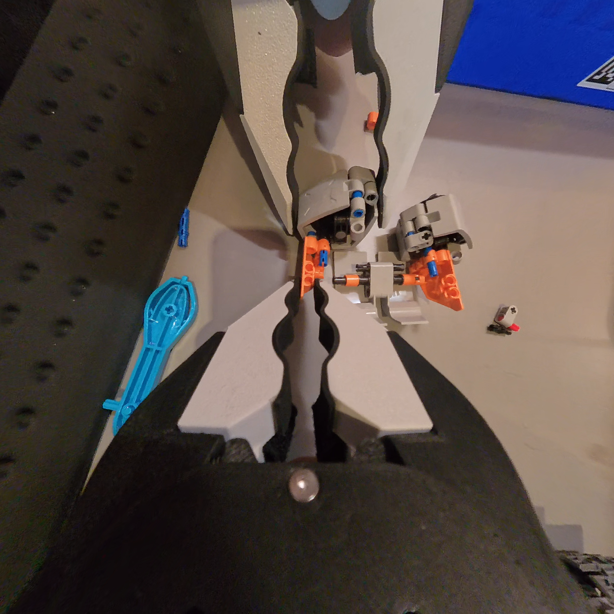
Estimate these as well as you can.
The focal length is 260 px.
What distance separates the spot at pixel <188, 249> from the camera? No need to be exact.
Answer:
0.16m
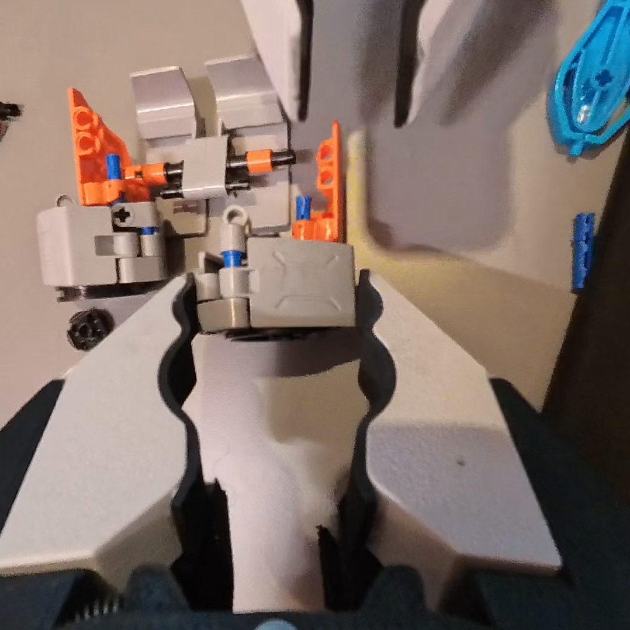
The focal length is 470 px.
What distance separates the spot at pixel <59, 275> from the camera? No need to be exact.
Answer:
0.14m
